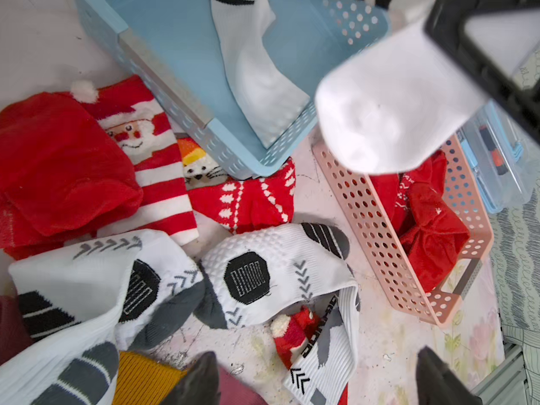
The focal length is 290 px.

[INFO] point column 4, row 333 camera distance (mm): 228
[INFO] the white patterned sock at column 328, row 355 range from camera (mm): 329
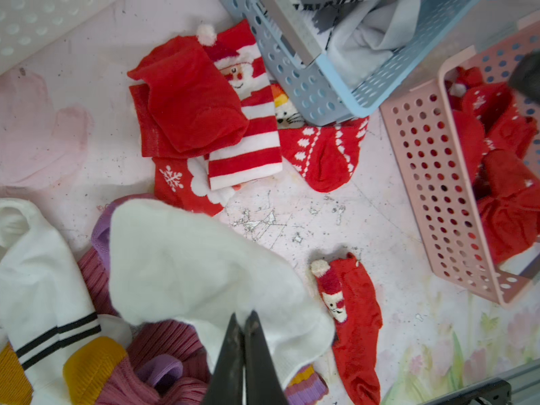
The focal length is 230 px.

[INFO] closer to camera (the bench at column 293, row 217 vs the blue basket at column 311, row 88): blue basket
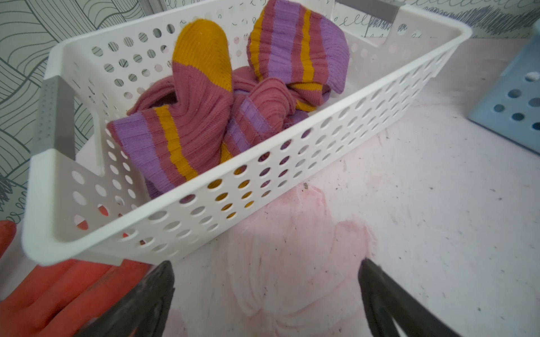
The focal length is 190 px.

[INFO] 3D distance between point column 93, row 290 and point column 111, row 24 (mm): 355
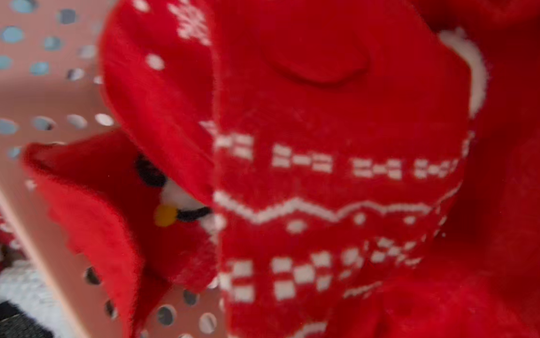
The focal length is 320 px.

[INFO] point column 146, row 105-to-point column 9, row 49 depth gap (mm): 24
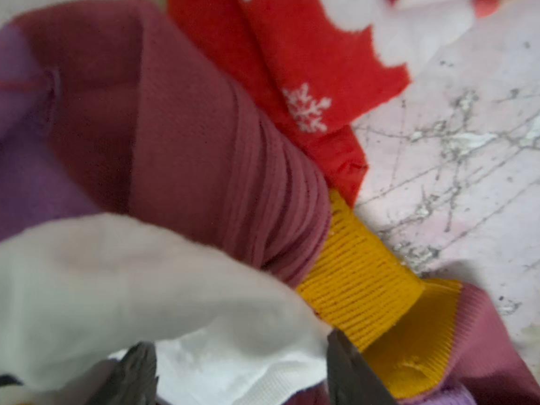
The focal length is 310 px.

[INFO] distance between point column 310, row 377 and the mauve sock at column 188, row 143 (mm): 78
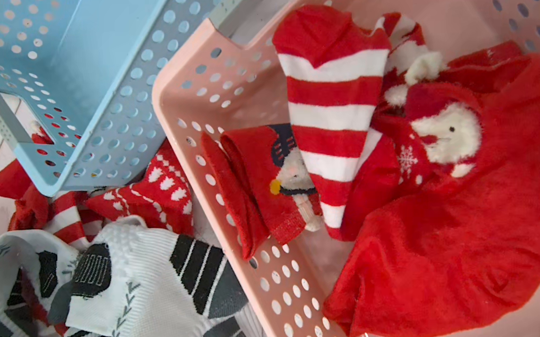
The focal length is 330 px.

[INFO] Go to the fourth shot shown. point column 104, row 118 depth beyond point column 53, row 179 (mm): 76
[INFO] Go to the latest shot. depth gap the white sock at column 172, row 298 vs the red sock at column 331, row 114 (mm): 49
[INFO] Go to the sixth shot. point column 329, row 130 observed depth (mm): 199
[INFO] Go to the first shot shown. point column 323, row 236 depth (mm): 345
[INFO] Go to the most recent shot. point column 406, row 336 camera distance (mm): 190
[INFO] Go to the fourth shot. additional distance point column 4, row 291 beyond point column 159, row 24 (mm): 124
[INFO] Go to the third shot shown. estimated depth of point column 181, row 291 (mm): 133
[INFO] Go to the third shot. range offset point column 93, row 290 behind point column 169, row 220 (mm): 23
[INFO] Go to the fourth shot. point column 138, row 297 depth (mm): 131
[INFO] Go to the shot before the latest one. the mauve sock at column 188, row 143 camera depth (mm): 74
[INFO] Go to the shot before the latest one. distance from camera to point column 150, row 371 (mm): 91
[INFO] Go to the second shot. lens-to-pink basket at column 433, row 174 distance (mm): 308
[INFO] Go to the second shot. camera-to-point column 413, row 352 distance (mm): 385
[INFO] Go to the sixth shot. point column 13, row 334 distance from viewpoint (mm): 324
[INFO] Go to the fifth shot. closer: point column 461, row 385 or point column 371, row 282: point column 371, row 282
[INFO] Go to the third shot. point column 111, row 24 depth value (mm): 294
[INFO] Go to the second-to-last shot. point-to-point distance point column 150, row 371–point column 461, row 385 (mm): 154
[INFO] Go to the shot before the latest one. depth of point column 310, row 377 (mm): 104
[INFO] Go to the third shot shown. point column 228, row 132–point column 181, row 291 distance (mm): 113
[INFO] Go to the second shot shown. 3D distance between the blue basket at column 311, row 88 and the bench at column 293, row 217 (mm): 138
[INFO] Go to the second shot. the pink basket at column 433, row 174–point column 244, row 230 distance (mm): 245
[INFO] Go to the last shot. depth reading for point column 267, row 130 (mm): 212
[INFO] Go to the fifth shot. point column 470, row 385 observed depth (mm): 184
